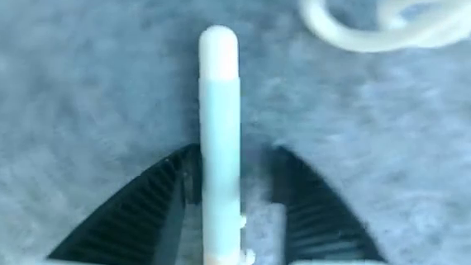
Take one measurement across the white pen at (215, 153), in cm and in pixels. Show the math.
Actual size ≈ 1.1 cm
Edges: (201, 154), (239, 153)
Size in pixels = sqrt((239 - 201)^2 + (154 - 153)^2) = 38 px
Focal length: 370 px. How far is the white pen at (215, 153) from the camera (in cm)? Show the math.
Distance from the camera = focal length * actual size / size in pixels = 370 * 1.1 / 38 = 10.7 cm
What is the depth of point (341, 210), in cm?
9.4
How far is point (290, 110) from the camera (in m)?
0.115
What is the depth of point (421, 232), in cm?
12.6
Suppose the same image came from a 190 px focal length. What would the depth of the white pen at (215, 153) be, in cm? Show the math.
Distance from the camera = focal length * actual size / size in pixels = 190 * 1.1 / 38 = 5.5 cm
